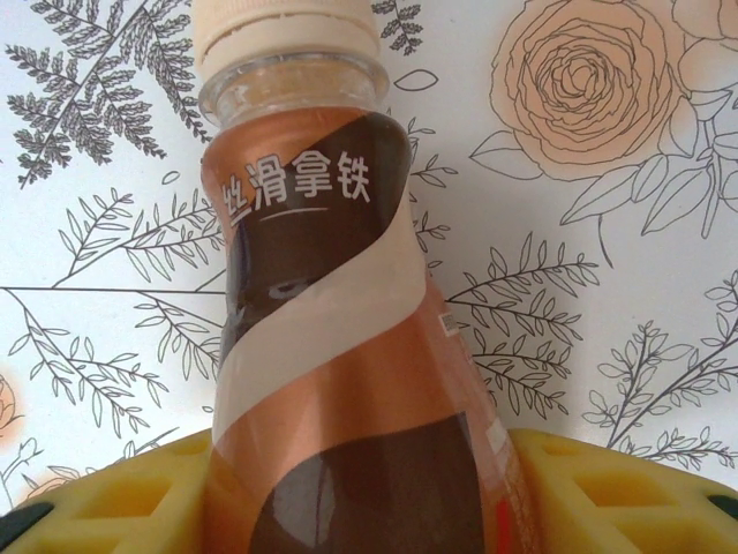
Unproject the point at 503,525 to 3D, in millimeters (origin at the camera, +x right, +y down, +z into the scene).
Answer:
(18, 34, 61)

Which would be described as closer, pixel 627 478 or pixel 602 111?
pixel 627 478

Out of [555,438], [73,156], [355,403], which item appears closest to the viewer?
[355,403]

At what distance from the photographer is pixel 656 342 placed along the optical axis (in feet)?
0.33

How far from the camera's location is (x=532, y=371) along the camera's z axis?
10.4 centimetres

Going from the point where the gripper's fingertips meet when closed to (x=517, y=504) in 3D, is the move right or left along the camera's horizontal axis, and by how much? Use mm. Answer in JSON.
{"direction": "right", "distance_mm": 20}

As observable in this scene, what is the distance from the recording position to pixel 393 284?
66 millimetres

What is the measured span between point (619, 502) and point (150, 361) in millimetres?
108

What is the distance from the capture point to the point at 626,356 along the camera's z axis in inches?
3.99

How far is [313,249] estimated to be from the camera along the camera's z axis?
6.4cm

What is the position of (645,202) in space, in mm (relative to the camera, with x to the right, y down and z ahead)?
(59, -16, 97)

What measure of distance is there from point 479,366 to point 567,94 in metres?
0.06

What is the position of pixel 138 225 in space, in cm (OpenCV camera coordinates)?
(-5.8, -1.3, 11.2)

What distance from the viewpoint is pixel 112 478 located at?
0.227 ft

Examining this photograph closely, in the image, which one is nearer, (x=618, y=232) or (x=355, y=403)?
(x=355, y=403)

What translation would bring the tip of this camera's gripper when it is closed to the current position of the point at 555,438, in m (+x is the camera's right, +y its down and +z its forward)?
(0.033, -0.006, -0.010)

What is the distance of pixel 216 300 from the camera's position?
0.366 feet

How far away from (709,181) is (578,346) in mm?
44

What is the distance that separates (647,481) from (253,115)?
0.266ft

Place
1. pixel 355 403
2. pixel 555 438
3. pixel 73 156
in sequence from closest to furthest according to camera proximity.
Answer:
pixel 355 403 < pixel 555 438 < pixel 73 156

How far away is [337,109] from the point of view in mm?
69

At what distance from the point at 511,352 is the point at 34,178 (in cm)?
12.6

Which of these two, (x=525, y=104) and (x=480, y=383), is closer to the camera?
(x=480, y=383)

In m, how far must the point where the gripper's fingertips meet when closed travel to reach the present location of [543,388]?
0.04

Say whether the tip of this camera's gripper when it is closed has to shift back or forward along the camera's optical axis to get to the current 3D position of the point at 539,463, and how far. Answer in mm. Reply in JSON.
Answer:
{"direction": "back", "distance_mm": 20}

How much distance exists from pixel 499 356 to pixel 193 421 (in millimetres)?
80

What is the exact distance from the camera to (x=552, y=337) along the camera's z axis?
103mm
